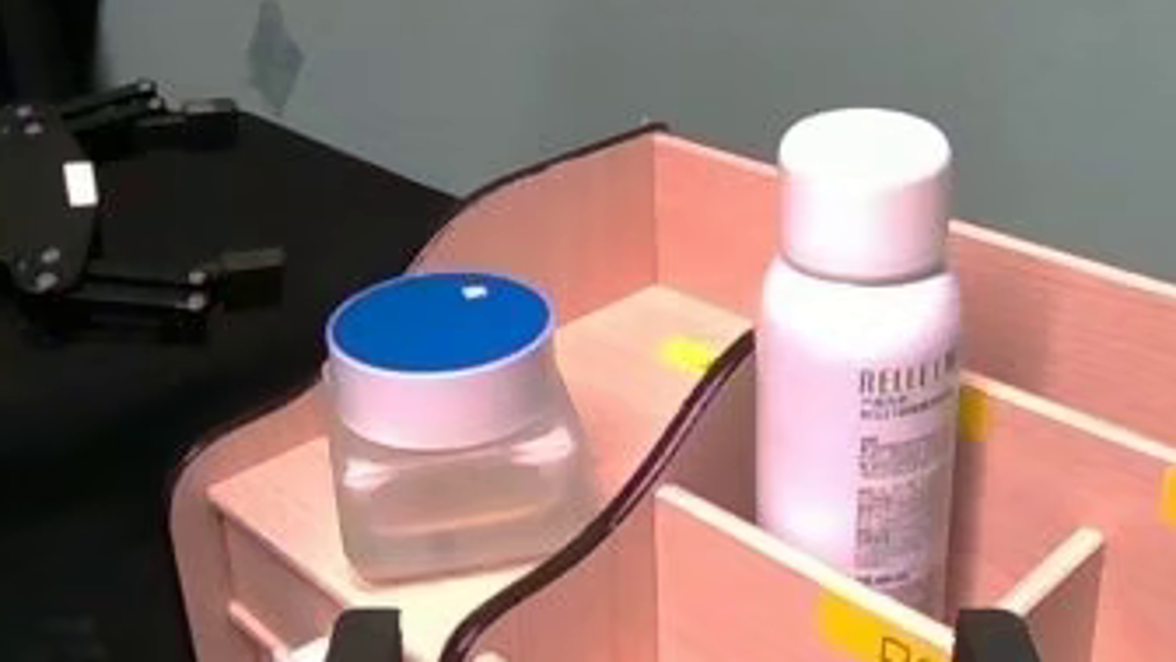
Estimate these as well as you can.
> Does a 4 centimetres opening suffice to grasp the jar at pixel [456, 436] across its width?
no
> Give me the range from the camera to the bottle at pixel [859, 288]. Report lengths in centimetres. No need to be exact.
Close to 28 centimetres.
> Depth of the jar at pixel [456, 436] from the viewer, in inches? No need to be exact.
Approximately 12 inches.
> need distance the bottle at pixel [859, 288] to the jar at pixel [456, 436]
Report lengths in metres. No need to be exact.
roughly 0.10 metres
